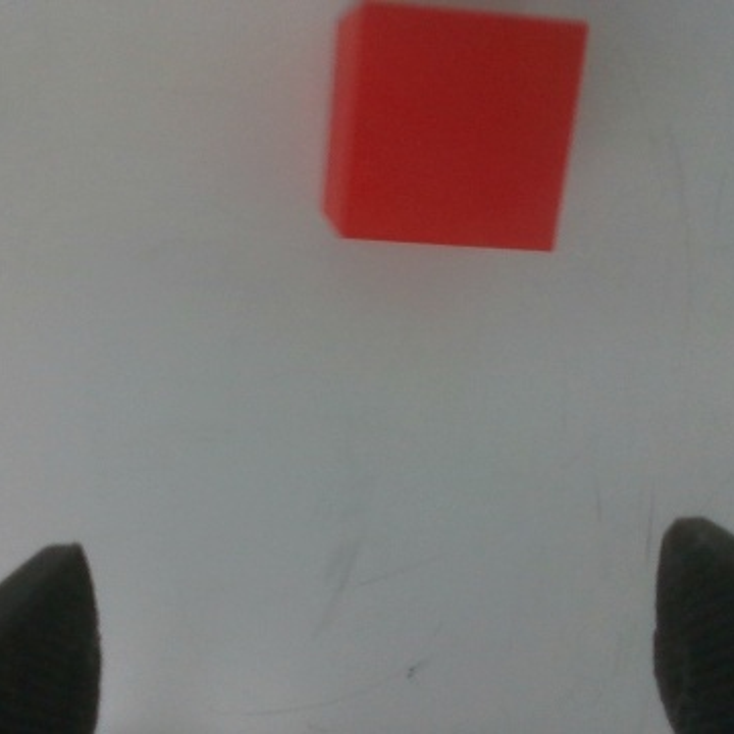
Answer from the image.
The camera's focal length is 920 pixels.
Input: how far should the hand go to the side and up or down to be in front of the red cube at (457, 125)
In mm, please. No need to be exact. Tell me briefly.
Output: That's 19mm to the right and 49mm up.
Input: gripper pushed 74mm where it points... still short of the red cube at (457, 125)? Reply YES or NO.
Output: YES
